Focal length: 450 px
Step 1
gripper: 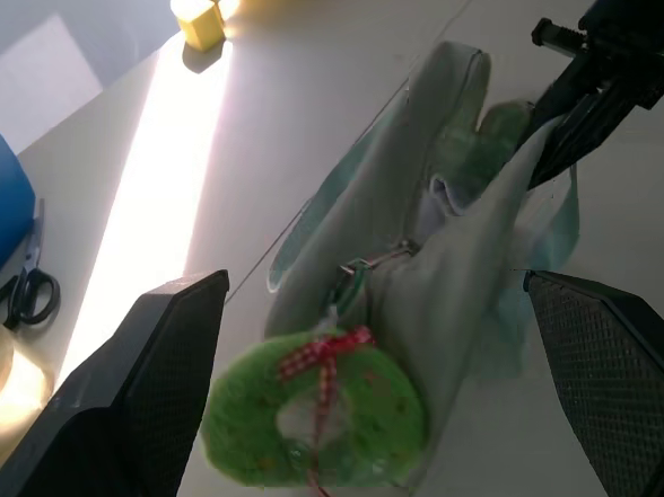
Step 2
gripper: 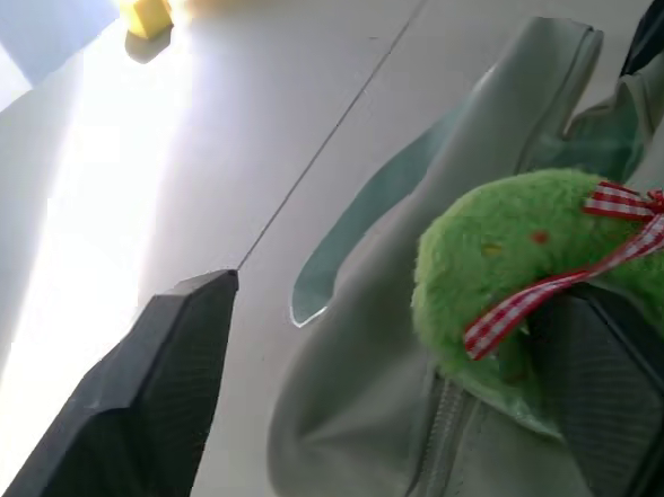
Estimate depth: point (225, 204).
About 36.6 centimetres.

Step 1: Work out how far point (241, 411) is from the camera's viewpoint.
About 14.6 centimetres.

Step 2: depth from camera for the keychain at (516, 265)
About 9.0 centimetres.

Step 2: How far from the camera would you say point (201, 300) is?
About 8.1 centimetres.

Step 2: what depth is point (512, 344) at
About 9.4 centimetres.

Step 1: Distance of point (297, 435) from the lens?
About 14.7 centimetres.

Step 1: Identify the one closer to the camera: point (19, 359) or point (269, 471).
Point (269, 471).

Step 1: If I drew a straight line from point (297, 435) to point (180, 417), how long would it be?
About 8.3 centimetres.

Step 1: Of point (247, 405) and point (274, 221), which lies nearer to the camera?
Point (247, 405).

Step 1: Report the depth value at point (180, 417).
About 7.3 centimetres.

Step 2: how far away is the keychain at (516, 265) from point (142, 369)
About 7.1 centimetres.

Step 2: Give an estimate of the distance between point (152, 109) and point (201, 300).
About 44.9 centimetres.

